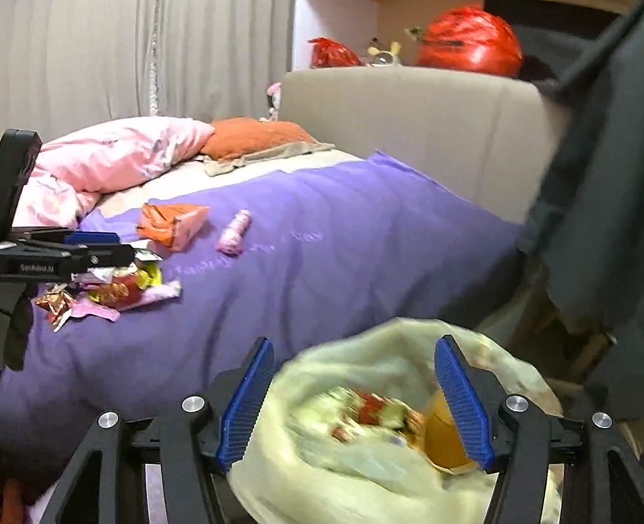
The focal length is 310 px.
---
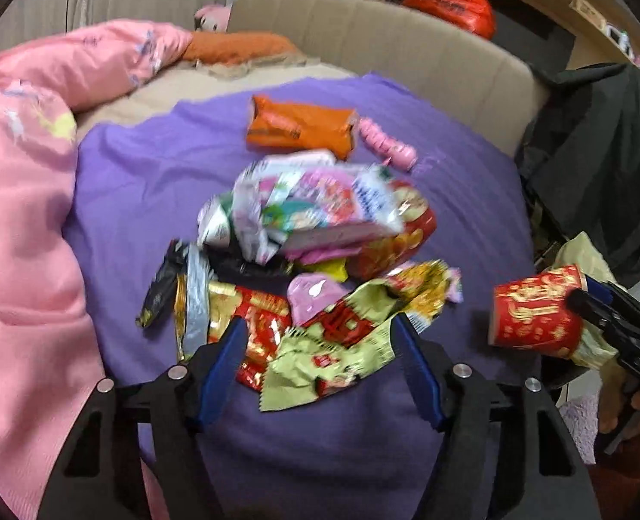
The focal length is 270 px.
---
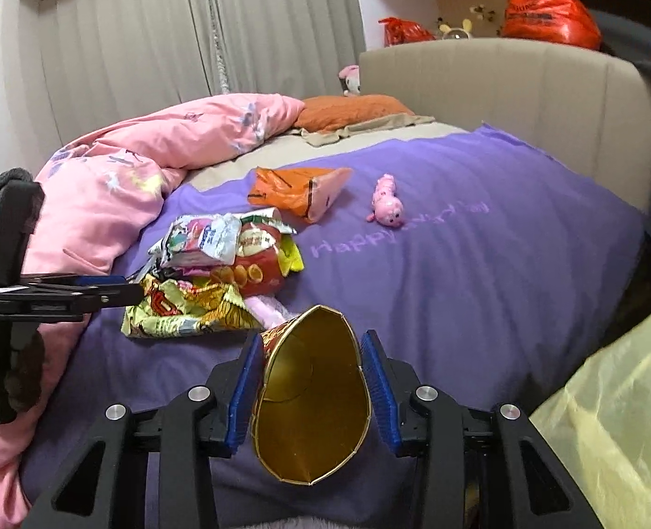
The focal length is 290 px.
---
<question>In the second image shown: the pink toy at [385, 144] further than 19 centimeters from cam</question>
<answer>Yes</answer>
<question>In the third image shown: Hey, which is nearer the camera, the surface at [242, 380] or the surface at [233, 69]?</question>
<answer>The surface at [242, 380]</answer>
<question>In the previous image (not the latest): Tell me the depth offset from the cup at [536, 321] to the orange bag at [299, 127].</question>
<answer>12.7 centimeters</answer>
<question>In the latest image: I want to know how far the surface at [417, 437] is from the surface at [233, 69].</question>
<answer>224.2 centimeters</answer>
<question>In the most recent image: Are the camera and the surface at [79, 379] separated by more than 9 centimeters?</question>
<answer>Yes</answer>
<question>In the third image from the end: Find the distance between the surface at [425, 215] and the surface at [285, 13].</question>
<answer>226.9 centimeters</answer>
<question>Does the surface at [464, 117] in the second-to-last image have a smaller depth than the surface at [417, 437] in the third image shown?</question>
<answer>No</answer>
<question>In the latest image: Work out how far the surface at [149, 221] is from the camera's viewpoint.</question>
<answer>46.0 centimeters</answer>
